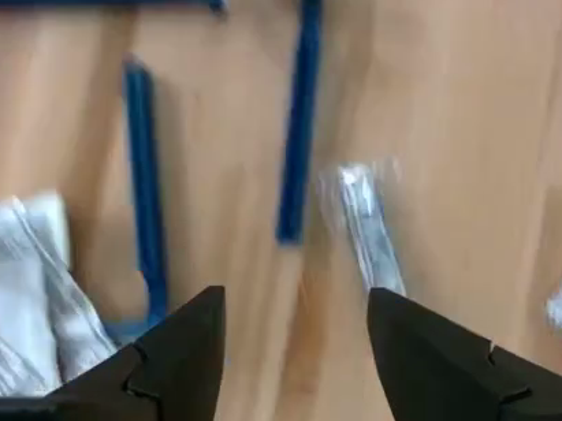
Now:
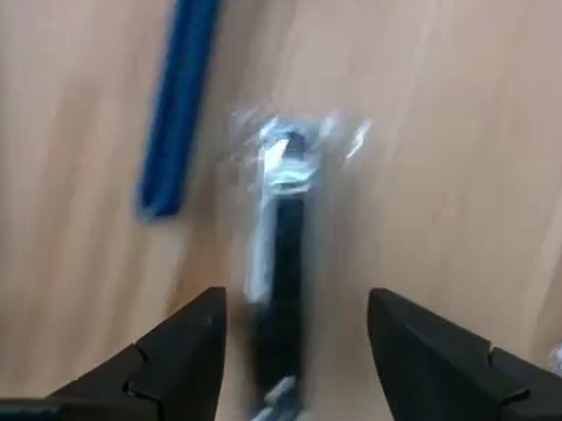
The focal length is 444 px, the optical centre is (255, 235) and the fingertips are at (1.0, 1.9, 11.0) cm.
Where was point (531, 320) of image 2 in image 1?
[523, 297]
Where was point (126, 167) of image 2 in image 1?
[264, 217]
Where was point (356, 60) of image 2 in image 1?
[393, 128]
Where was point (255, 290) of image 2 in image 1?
[347, 292]
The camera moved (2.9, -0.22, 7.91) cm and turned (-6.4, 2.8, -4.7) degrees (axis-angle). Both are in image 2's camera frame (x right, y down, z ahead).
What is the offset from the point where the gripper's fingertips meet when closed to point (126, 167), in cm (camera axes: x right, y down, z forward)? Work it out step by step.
Same point in image 1: (264, 217)
Lens distortion: small
Without the rotation = (264, 217) rotated by (6.4, -2.8, 4.7) degrees = (246, 167)
Parallax in x = 246 − 126 = 120 px
Pixels from centre = 246 − 255 = -9 px
Depth = (focal length × move right − pixels from centre × move ahead) / parallax = (444 × 2.9 − (-9) × 7.91) / 120 = (1287.6 − (-71.19)) / 120 = 1358.79 / 120 = 11.3 cm
Right of the camera = (x − centre x) × depth / focal length = (126 − 255) × 11.3 / 444 = -3.3 cm
Down from the camera = (y − centre y) × depth / focal length = (167 − 235) × 11.3 / 444 = -1.7 cm
Offset = (right, down, depth) − fingertips = (-3.3, -1.7, 11.3) − (1.0, 1.9, 11.0) = (-4.3, -3.6, 0.3) cm
Between the fingers? no
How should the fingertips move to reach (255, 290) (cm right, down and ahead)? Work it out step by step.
Same point in image 1: (347, 292)
Lens distortion: small
Without the rotation = (347, 292) rotated by (6.4, -2.8, 4.7) degrees = (321, 248)
Parallax in x = 321 − 255 = 66 px
Pixels from centre = 321 − 255 = 66 px
Depth = (focal length × move right − pixels from centre × move ahead) / parallax = (444 × 2.9 − 66 × 7.91) / 66 = (1287.6 − 522.06) / 66 = 765.54 / 66 = 11.6 cm
Right of the camera = (x − centre x) × depth / focal length = (255 − 255) × 11.6 / 444 = 0.0 cm
Down from the camera = (y − centre y) × depth / focal length = (290 − 235) × 11.6 / 444 = 1.4 cm
Offset = (right, down, depth) − fingertips = (0.0, 1.4, 11.6) − (1.0, 1.9, 11.0) = (-1.0, -0.5, 0.6) cm
Between the fingers? maybe
